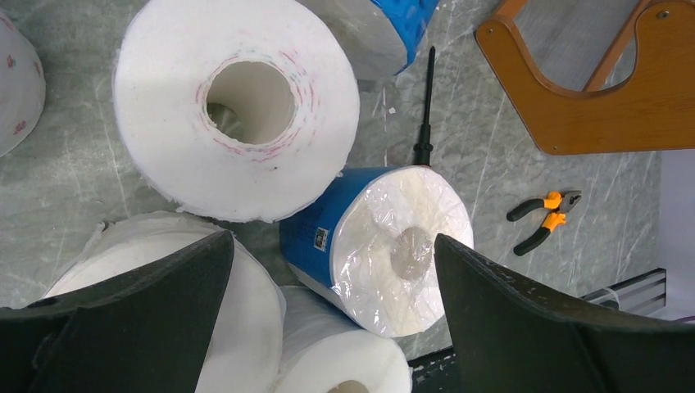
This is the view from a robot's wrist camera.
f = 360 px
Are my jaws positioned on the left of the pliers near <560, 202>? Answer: yep
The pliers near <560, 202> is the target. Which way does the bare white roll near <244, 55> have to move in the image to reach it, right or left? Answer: right
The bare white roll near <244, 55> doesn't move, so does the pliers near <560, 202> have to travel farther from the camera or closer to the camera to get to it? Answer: closer
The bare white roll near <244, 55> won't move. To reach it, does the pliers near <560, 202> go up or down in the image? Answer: up
